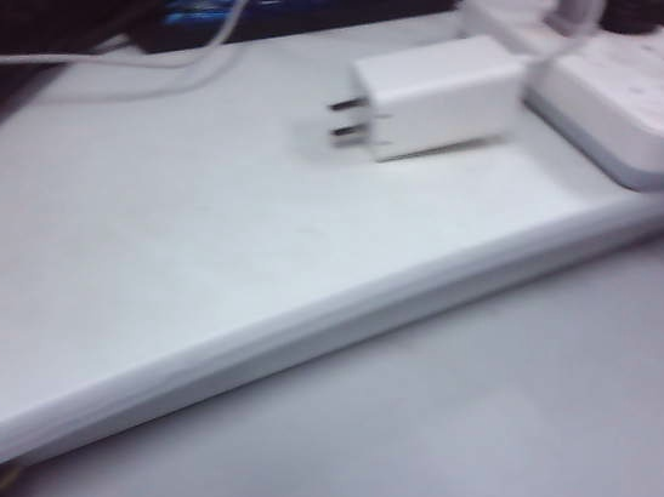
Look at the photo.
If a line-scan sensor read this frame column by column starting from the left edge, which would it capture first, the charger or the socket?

the charger

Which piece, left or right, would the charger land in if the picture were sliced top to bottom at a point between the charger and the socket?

left

